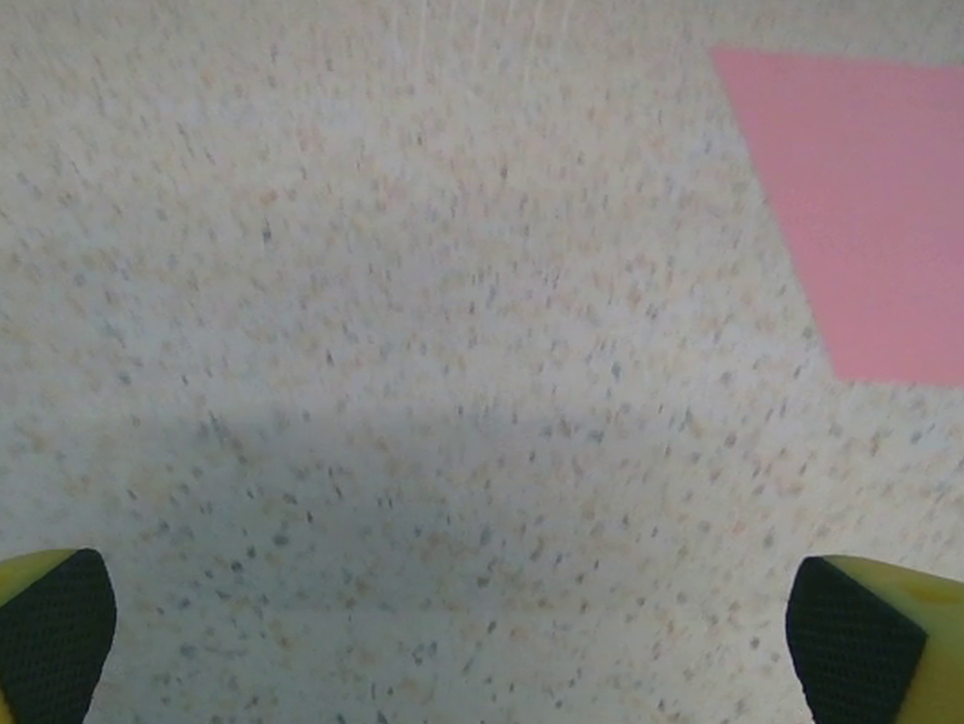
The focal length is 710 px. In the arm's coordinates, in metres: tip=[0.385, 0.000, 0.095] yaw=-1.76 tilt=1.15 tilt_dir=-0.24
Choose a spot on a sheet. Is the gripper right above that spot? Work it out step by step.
Sheet: at (912, 222)
Where the gripper would land: (408, 717)
Error right in the picture ≈ 0.195 m
Error up in the picture ≈ 0.180 m
Picture right, in the arm's axes = (cos(yaw), sin(yaw)) = (cos(-1.76), sin(-1.76)) = (-0.188, -0.982)
Picture up, in the arm's axes = (-sin(yaw), cos(yaw)) = (0.982, -0.188)
Move = error right * picture right + error up * picture up = 0.195 * (-0.188, -0.982) + 0.180 * (0.982, -0.188) = (0.140, -0.225) m
Target = tip + move = (0.385, 0.000) + (0.140, -0.225) = (0.525, -0.225) m
Distance to move = sqrt(0.140^2 + (-0.225)^2) = 0.265 m
Lined up (within 0.02 m)? 0.265 >= 0.02, so no
